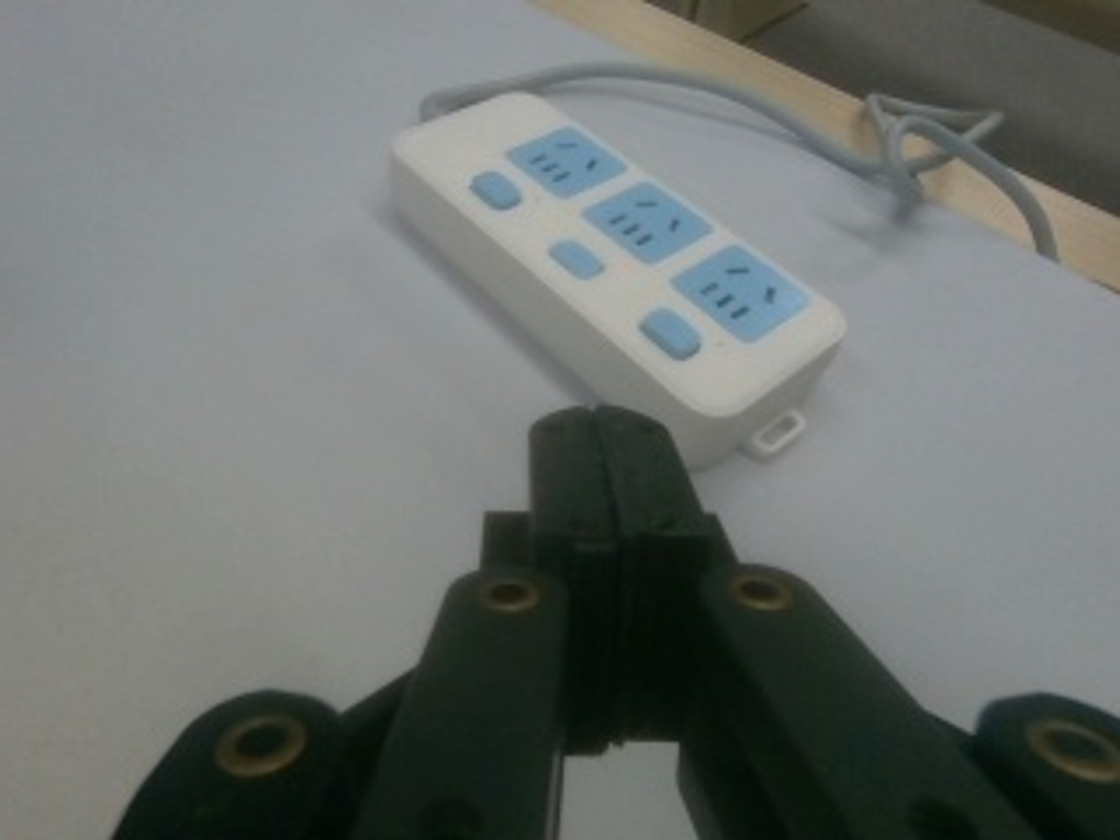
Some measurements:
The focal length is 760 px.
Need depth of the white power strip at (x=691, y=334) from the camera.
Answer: 22.7 cm
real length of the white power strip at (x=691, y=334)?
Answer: 17.5 cm
